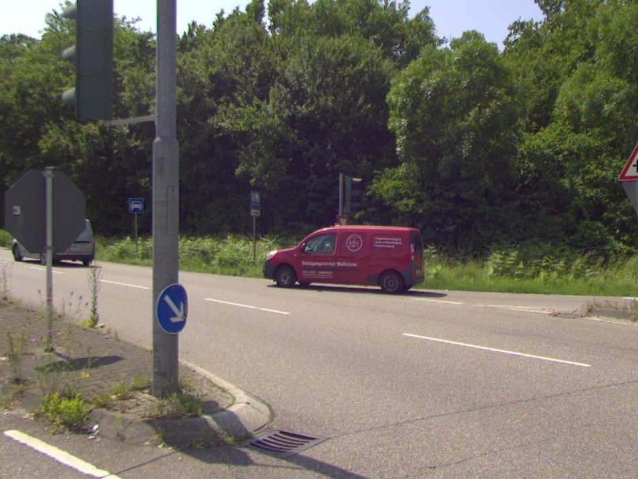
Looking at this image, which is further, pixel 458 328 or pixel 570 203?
pixel 570 203

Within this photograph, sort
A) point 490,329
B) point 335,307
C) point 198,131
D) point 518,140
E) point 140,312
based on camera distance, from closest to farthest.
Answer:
point 490,329
point 140,312
point 335,307
point 518,140
point 198,131

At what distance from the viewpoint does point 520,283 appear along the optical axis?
777 inches

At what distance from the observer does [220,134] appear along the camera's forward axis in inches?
1314

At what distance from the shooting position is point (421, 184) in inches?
1062

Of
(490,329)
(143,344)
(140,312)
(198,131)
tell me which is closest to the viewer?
(143,344)

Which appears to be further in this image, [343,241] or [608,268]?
[608,268]

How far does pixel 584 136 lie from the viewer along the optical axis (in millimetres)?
26726

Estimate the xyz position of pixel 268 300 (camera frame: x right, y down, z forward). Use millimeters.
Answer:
(-1067, 1269, 14431)

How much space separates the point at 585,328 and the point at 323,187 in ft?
68.3

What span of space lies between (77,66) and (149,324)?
5.19 m

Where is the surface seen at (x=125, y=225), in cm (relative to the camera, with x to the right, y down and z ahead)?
(-1053, -73, 3679)

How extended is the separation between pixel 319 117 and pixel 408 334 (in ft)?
72.7

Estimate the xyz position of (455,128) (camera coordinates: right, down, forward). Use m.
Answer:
(5.19, -4.06, 24.89)

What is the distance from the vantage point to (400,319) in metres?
11.5

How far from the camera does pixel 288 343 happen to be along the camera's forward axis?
886 centimetres

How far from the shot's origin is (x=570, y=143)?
88.0 ft

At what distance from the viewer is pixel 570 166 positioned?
2712 centimetres

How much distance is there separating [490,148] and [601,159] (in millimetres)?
4493

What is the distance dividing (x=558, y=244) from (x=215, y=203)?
16.3 meters

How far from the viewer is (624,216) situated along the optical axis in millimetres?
24920

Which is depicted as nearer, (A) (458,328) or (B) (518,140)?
(A) (458,328)

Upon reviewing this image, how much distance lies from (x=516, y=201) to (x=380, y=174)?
6411mm
